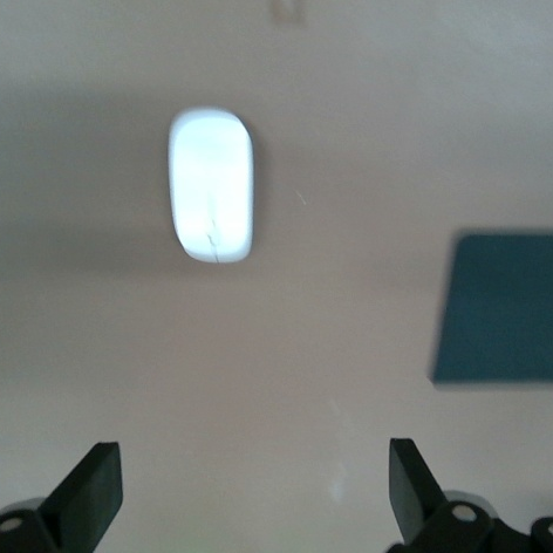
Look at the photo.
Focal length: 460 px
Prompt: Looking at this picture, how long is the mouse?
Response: approx. 12.3 cm

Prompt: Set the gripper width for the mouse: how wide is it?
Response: approx. 6.5 cm

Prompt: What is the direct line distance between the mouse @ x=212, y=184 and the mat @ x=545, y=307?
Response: approx. 31.7 cm

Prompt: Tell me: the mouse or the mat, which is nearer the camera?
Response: the mouse

